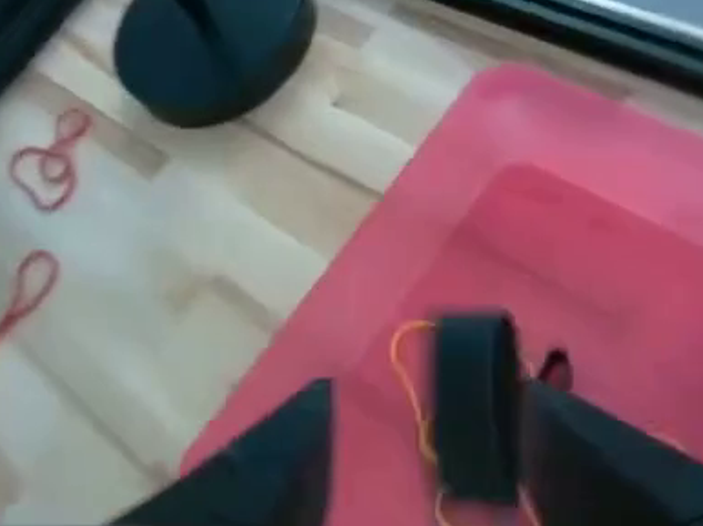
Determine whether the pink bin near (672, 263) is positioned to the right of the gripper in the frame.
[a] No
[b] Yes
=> [b]
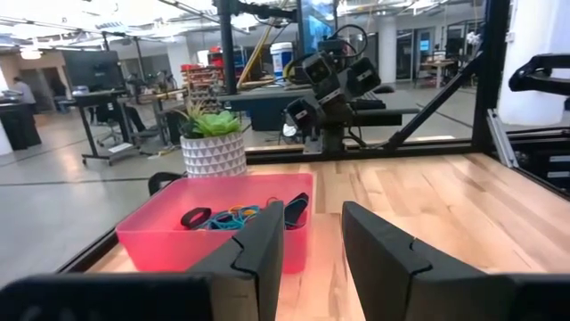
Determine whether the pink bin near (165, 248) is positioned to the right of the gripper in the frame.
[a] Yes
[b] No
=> [b]
